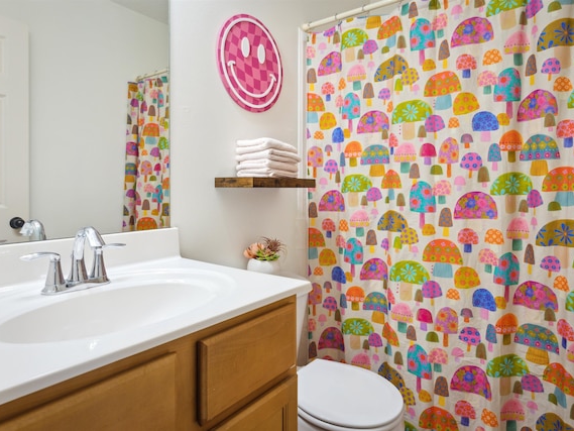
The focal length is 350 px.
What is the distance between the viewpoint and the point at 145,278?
1.04 m

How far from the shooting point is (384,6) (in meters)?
1.65

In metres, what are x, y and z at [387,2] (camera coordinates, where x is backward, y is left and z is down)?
(-1.61, -0.46, -0.97)

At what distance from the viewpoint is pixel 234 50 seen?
1468mm

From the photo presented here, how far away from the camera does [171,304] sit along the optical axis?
1.01 metres

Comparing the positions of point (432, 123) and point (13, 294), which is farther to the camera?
point (432, 123)

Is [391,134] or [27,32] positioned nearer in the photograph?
[27,32]

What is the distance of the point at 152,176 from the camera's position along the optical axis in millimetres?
1220

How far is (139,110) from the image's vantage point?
118 cm

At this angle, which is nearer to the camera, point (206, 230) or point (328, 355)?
point (206, 230)

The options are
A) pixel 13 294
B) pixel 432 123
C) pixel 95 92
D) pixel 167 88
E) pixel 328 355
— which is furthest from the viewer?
pixel 328 355

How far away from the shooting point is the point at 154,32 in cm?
120

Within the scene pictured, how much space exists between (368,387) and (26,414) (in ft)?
3.68

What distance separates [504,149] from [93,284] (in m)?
1.52

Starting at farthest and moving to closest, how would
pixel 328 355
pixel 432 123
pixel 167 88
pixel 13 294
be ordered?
pixel 328 355 → pixel 432 123 → pixel 167 88 → pixel 13 294

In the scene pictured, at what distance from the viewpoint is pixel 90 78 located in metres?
1.05

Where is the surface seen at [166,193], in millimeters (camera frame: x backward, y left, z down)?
(-1263, 423, -78)

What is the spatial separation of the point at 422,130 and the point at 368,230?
52 cm

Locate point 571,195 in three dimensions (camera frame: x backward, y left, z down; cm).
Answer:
(-130, -106, -8)

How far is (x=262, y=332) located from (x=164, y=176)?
2.28ft

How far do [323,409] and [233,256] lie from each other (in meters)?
0.67

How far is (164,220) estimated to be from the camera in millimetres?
1263

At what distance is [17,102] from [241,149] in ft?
2.45
